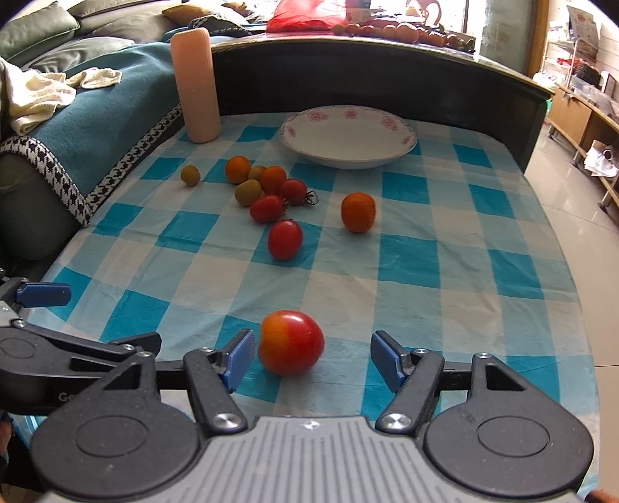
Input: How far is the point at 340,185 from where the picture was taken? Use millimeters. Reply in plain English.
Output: The camera is separated from the point at 340,185 by 310 mm.
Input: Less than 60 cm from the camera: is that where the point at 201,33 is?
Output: yes
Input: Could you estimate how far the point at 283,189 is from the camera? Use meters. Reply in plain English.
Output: The point at 283,189 sits 0.279 m from the camera.
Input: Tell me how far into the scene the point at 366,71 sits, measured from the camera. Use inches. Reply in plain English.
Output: The point at 366,71 lies at roughly 14.0 in from the camera.
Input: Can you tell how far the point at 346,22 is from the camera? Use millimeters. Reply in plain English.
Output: The range from the camera to the point at 346,22 is 567 mm.
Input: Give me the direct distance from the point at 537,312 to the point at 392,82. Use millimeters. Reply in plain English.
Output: Measured in 3D, the distance from the point at 537,312 to the point at 392,82 is 373 mm.
